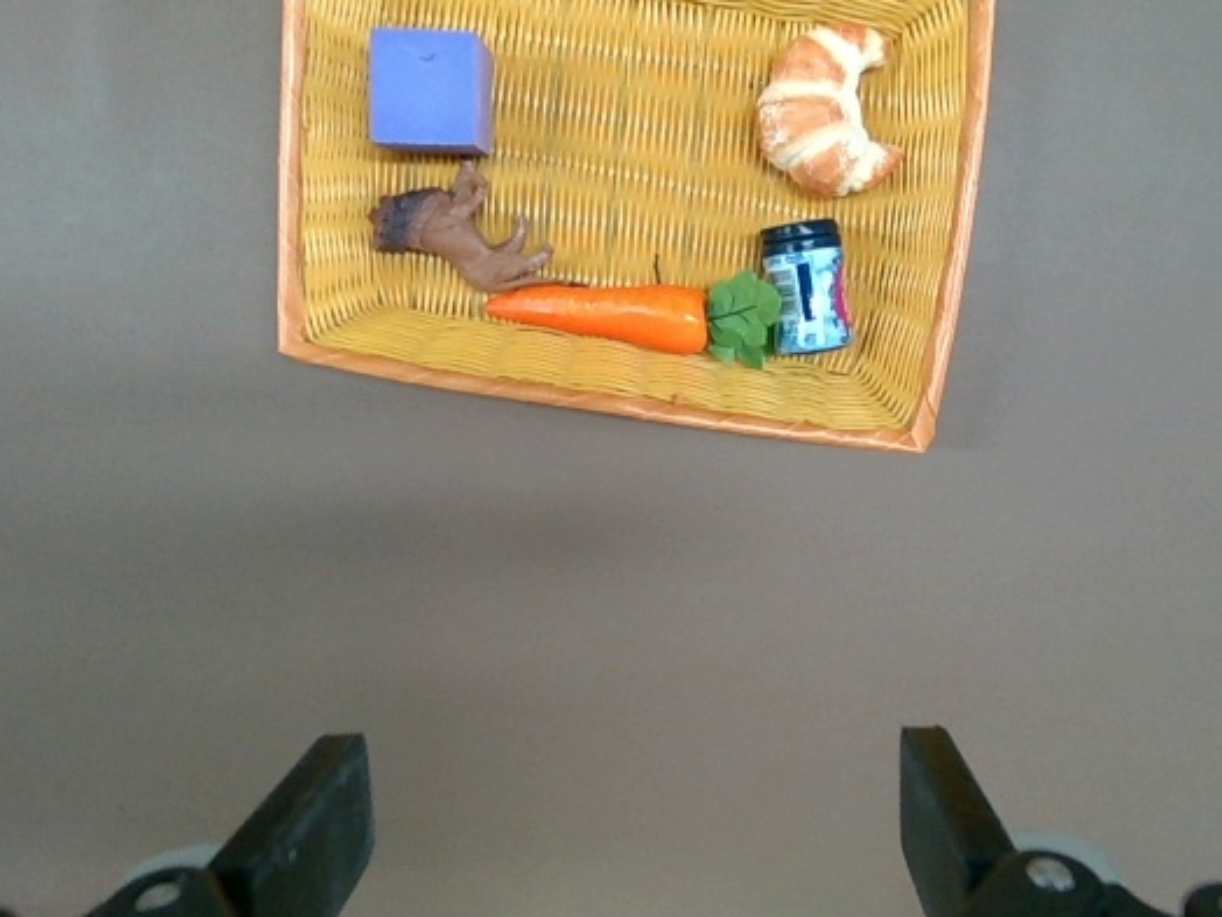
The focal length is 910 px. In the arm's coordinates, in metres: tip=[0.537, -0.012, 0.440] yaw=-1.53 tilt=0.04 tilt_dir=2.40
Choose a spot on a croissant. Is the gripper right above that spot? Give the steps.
Croissant: pixel (815, 141)
Where the gripper would land: (693, 419)
Error right in the picture ~ 0.073 m
Error up in the picture ~ 0.163 m
Picture right, in the arm's axes = (cos(yaw), sin(yaw)) = (cos(-1.53), sin(-1.53)) = (0.041, -0.999)
Picture up, in the arm's axes = (-sin(yaw), cos(yaw)) = (0.999, 0.041)
Move = error right * picture right + error up * picture up = 0.073 * (0.041, -0.999) + 0.163 * (0.999, 0.041) = (0.166, -0.066) m
New position = tip + move = (0.537, -0.012) + (0.166, -0.066) = (0.703, -0.078) m
Length of the move = sqrt(0.166**2 + (-0.066)**2) = 0.179 m
Lined up (within 0.02 m)? 0.179 >= 0.02, so no
